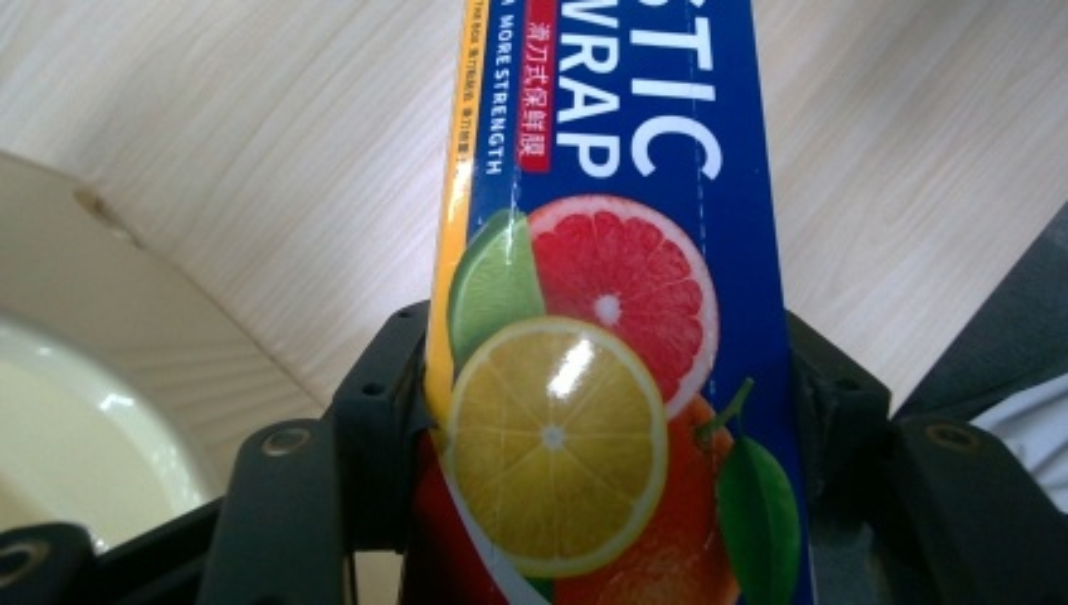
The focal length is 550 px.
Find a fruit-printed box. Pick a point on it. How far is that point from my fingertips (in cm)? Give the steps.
Where the fingertips would meet: pixel (580, 339), depth ≈ 11.4 cm
Fruit-printed box: pixel (610, 487), depth ≈ 7.5 cm
Forward = object depth - fingertip depth = 7.5 - 11.4 = -3.9 cm
Right of the fingertips ≈ 0.1 cm
Down from the fingertips ≈ 1.8 cm
Straight-line distance = sqrt(forward^2 + right^2 + down^2) = sqrt((-3.9)^2 + 0.1^2 + 1.8^2) = 4.3 cm
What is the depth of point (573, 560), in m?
0.07
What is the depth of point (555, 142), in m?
0.09
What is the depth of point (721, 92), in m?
0.10
